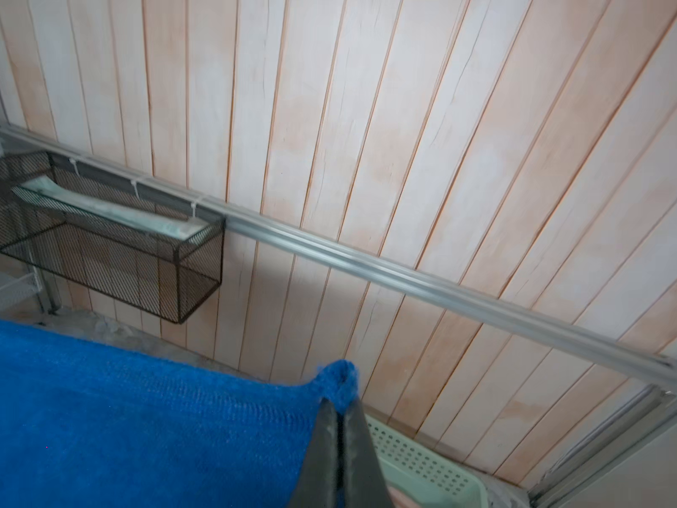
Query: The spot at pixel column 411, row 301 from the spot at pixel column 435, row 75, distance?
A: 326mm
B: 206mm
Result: A
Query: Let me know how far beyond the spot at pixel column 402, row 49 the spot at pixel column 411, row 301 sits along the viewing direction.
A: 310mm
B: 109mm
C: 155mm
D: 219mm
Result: C
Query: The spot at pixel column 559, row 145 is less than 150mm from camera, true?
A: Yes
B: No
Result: B
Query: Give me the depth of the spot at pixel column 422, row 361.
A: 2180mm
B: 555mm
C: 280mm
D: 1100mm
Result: B
